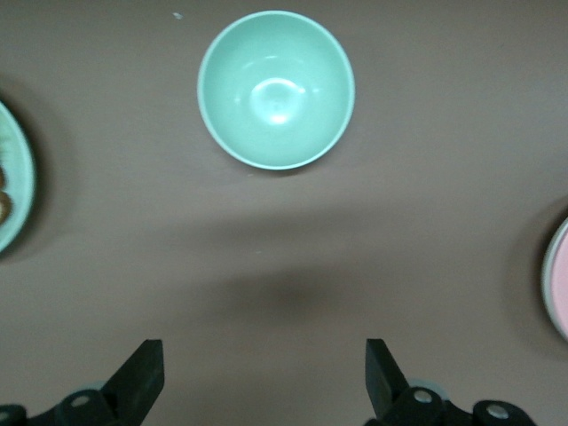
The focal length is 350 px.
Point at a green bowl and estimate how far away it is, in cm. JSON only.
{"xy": [277, 82], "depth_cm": 33.8}
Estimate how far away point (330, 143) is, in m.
0.308
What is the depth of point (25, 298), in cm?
36.5
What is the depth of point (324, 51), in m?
0.315
